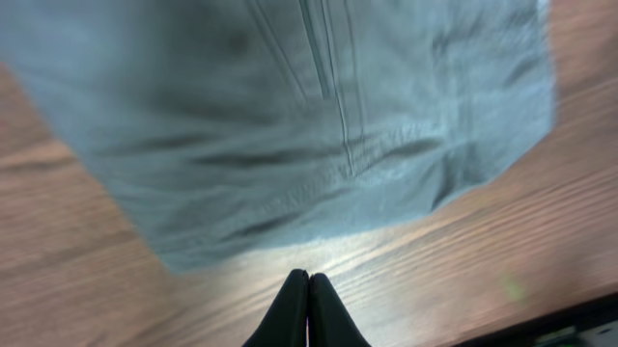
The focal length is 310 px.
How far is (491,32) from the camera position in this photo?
18.1 cm

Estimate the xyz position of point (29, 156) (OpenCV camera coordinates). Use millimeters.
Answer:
(-164, -11, 181)

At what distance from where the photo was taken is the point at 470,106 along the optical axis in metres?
0.199

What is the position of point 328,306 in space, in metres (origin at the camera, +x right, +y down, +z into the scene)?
(0.004, 0.029, 0.069)

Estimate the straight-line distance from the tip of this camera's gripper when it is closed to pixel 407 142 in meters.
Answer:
0.131

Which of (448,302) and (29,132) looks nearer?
(29,132)

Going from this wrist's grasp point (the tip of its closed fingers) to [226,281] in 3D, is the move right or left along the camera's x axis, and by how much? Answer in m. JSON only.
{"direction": "left", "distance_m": 0.068}

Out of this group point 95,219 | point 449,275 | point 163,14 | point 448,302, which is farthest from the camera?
point 448,302

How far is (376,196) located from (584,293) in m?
0.327

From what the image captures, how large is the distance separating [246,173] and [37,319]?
21.7 centimetres

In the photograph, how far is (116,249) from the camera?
223 millimetres

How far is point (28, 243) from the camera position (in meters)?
0.209

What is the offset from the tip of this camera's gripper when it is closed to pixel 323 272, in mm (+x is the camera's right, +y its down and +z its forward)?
(12, 51, 175)

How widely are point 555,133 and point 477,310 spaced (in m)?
0.209

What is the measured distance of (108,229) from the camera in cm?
21.4

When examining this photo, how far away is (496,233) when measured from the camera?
0.281 meters

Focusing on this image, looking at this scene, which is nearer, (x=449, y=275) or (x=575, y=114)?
(x=575, y=114)

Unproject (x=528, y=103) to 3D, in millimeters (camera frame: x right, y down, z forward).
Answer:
(148, -48, 211)

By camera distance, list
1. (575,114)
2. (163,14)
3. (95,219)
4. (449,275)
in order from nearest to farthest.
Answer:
(163,14) → (95,219) → (575,114) → (449,275)

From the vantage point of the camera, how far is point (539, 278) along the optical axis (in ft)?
1.073

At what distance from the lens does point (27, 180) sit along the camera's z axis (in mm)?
188

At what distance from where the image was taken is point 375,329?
32.6 cm

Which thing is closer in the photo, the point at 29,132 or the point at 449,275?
the point at 29,132

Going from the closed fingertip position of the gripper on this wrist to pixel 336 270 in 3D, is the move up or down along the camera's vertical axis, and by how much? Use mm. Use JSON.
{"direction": "down", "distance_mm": 49}

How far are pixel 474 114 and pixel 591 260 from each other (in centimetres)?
26.0

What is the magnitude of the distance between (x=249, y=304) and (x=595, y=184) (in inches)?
12.57

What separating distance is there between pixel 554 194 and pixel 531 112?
3.85 inches
